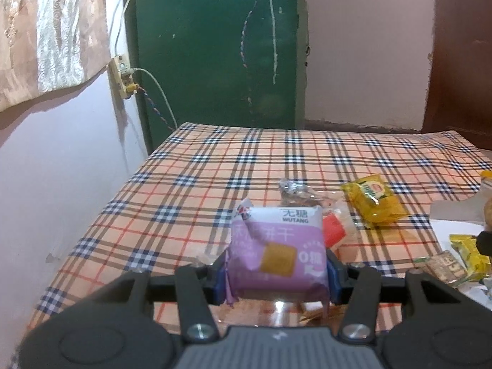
the yellow snack pack at <375, 200> or the plaid table at <209, 170> farther away - the plaid table
the purple biscuit packet at <279, 250> distance from lens - 0.118 meters
the green cabinet at <224, 35> depth value - 0.713 meters
the purple biscuit packet at <279, 250> breadth - 0.046 meters
